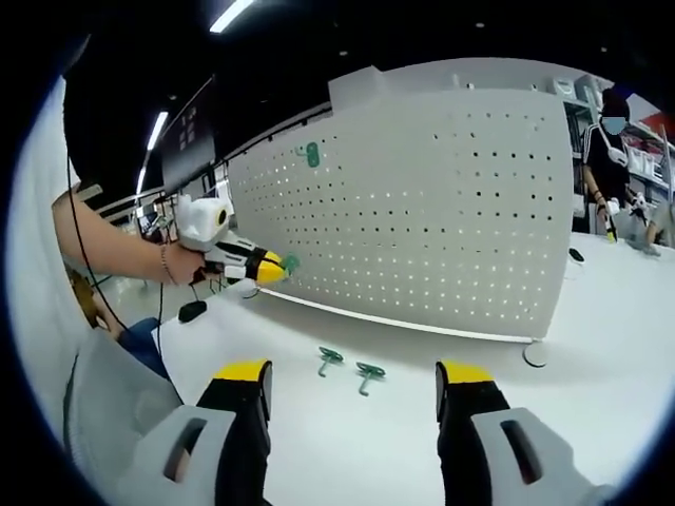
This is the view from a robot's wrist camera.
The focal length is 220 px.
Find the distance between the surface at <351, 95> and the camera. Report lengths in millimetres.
2386mm

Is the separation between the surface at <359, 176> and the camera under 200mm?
No

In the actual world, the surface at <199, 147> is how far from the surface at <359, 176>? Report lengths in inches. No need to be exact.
27in

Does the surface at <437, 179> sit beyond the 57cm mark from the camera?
No

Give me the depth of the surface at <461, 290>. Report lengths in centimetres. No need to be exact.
31cm

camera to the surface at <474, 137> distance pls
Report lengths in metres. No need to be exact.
0.22m

